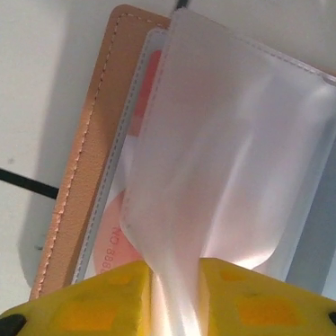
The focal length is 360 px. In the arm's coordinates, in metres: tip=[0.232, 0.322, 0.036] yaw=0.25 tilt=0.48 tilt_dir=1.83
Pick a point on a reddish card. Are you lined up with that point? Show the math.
Reddish card: at (115, 230)
Where the gripper would land: (174, 274)
Gap right in the image: about -0.017 m
Gap up in the image: about 0.011 m
Image right, in the arm's axes = (cos(yaw), sin(yaw)) = (cos(0.25), sin(0.25)) = (0.969, 0.247)
Image up, in the arm's axes = (-sin(yaw), cos(yaw)) = (-0.247, 0.969)
Move = gap right * image right + gap up * image up = -0.017 * (0.969, 0.247) + 0.011 * (-0.247, 0.969) = (-0.019, 0.006) m
New position = tip + move = (0.232, 0.322) + (-0.019, 0.006) = (0.213, 0.328) m
Length of the move = sqrt((-0.019)^2 + 0.006^2) = 0.01992 m
Lined up (within 0.02 m)? 0.01992 < 0.02, so yes
